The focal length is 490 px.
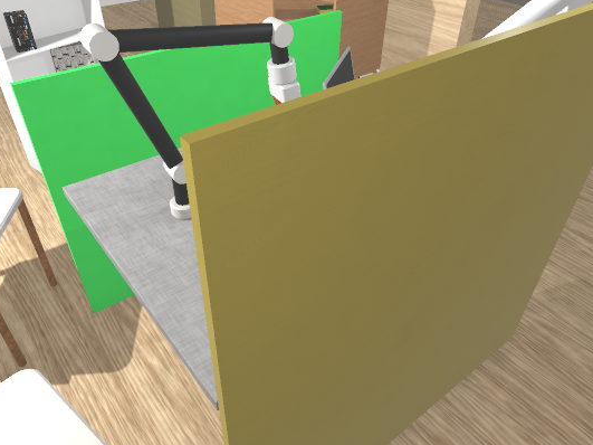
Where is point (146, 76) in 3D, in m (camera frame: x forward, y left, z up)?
(1.513, 0.465, 0.454)

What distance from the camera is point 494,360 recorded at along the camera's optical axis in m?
1.737

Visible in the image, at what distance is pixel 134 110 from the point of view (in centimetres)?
101.8

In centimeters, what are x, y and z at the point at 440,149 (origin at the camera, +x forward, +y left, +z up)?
(78.3, -23.0, 11.7)

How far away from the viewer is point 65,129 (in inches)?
56.53

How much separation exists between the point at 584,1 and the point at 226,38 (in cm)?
87.6

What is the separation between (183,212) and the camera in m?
1.216

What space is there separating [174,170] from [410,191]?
0.588 m

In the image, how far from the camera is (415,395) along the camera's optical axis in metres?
1.411

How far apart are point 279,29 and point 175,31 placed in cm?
24.7

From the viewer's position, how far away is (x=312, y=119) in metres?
0.563

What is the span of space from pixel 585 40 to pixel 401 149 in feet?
1.628

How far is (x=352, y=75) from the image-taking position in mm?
1676

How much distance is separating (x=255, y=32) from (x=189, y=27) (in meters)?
0.155

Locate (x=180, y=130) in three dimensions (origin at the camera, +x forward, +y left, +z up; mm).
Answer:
(1688, 403, 320)

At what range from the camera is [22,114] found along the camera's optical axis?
4.403ft

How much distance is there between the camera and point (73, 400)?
62.08 inches
